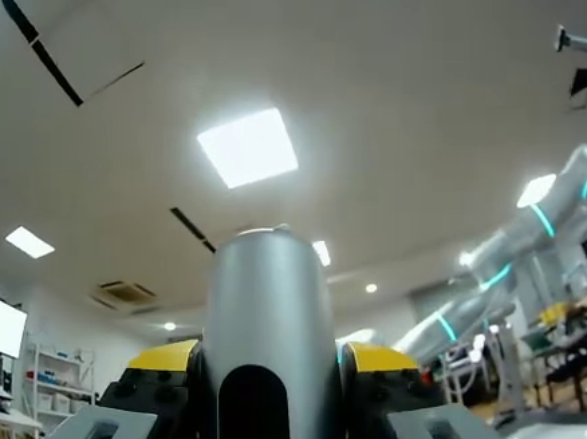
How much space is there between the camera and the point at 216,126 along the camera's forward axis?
71.41 inches

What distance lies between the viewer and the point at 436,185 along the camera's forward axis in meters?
2.729

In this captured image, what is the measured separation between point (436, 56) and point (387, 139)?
2.655 ft

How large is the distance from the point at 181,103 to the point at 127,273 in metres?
2.551

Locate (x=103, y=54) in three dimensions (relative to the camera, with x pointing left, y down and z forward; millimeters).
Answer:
(1103, -994, 1187)

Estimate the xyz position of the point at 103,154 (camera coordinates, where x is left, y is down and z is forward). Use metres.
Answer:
(1.432, -0.504, 1.771)

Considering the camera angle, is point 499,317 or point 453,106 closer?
point 499,317

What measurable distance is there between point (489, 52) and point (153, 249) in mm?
3719

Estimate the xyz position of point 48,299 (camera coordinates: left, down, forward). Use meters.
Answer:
(3.969, 1.302, 3.214)

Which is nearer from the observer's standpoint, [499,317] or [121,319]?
[499,317]

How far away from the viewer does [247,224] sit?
2768 millimetres

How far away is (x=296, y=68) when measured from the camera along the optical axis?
1.586 m

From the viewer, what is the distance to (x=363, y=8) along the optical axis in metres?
1.286

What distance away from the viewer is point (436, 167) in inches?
98.89

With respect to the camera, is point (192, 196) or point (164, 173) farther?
point (192, 196)

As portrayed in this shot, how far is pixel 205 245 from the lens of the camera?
294.4 cm

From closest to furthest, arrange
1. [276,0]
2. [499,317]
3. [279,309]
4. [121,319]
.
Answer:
[279,309], [276,0], [499,317], [121,319]

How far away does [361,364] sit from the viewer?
0.275ft

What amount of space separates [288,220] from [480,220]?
2.816 metres

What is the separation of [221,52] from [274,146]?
0.781 metres

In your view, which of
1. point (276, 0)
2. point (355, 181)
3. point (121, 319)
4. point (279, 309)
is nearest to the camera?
point (279, 309)

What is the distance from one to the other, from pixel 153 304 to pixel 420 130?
4.351 m

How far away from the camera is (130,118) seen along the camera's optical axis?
5.272ft
